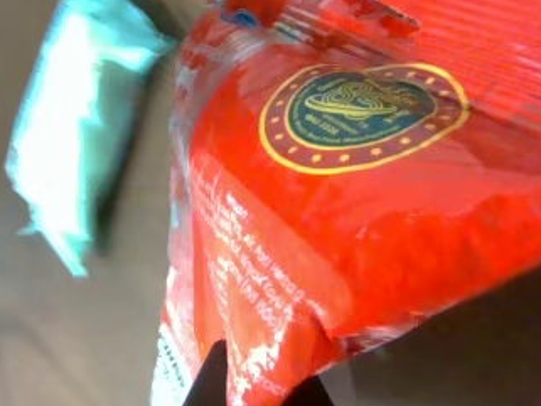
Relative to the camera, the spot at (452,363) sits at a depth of 15.5 cm.
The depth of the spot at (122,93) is 23.6 cm.
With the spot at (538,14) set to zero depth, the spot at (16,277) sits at 18.9 cm.
